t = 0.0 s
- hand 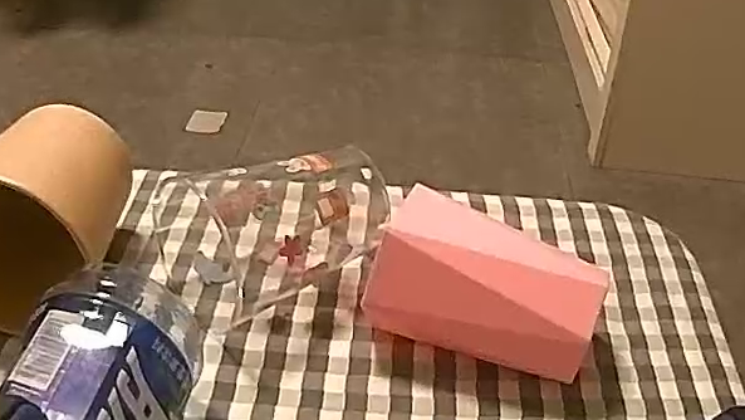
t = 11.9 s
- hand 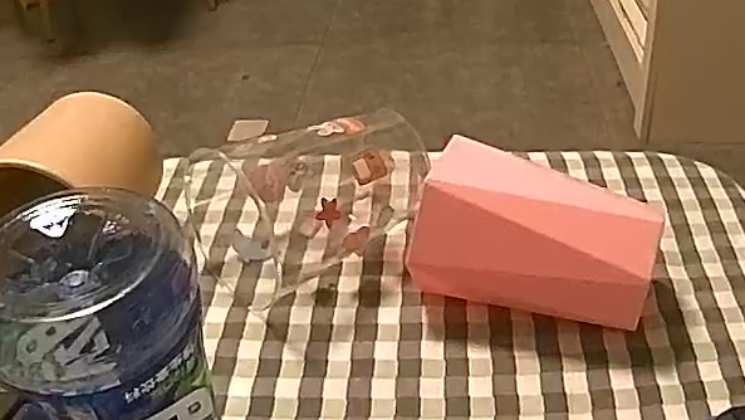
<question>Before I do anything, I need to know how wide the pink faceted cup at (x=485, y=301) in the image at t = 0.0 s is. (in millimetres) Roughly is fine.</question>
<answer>60</answer>
